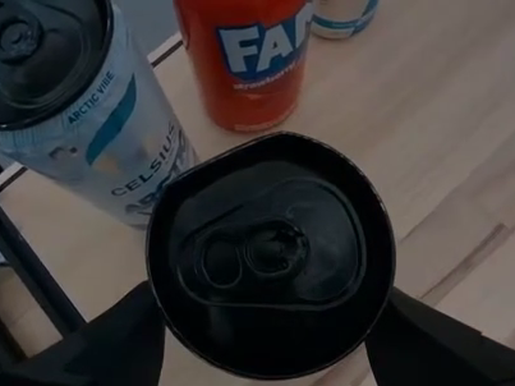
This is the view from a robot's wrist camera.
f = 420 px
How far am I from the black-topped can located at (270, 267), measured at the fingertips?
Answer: Around 1.9 centimetres
